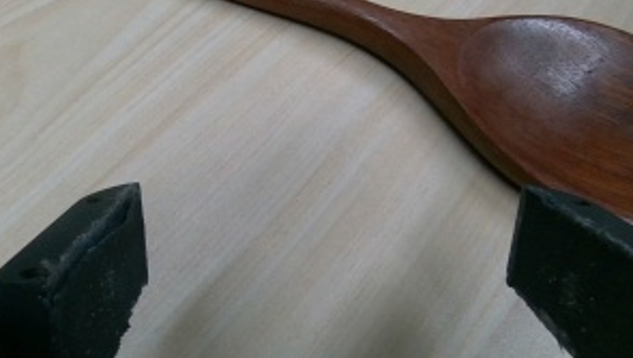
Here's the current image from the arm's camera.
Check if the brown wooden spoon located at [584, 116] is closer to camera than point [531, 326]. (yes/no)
no
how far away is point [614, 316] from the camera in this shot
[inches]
2.9 in
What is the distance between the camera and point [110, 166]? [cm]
13.6 cm
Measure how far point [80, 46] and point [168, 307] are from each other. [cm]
9.9 cm
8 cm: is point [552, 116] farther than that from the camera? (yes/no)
yes
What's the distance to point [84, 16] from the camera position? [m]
0.164 m
